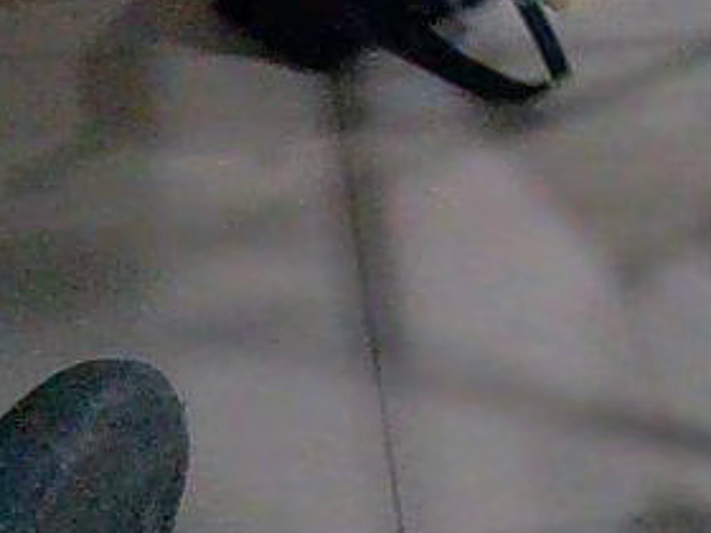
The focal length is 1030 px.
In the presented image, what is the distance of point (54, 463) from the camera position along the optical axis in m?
0.077

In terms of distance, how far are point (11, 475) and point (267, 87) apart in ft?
3.239

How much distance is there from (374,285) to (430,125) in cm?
19.8

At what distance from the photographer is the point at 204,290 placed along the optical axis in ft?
2.987

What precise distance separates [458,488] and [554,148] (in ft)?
1.239

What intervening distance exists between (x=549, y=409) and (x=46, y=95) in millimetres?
558

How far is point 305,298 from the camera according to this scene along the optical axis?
91.6cm

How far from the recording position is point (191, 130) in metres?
1.001

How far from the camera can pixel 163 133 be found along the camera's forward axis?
0.996 metres

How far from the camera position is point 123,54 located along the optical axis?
1.044 m

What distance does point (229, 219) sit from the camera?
3.123 feet

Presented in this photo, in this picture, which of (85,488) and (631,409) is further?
(631,409)

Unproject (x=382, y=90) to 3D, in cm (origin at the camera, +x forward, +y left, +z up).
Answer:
(105.3, -2.9, 17.7)

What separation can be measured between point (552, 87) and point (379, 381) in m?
0.391

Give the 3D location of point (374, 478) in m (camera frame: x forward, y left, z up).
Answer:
(0.839, -0.017, -0.176)

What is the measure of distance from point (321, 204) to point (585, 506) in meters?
0.366

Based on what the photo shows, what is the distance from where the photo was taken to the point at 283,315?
2.972 feet

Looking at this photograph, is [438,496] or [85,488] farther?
[438,496]

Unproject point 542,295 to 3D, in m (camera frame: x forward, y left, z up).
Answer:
(0.937, -0.173, -0.028)

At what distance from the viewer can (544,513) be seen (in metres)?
0.834
